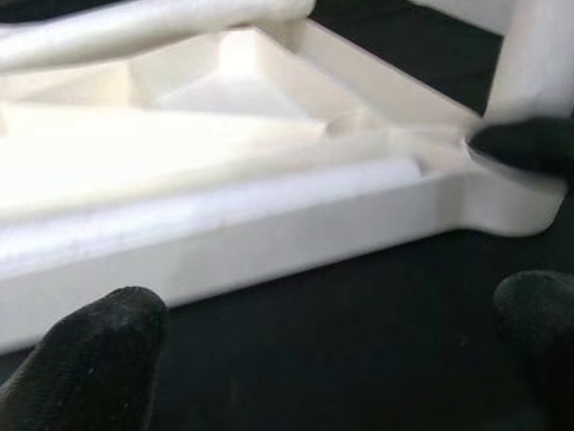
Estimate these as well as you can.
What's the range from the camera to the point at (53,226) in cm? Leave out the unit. 18.3
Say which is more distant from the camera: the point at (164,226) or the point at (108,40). point at (108,40)
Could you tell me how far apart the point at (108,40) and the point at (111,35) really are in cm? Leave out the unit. 0.4
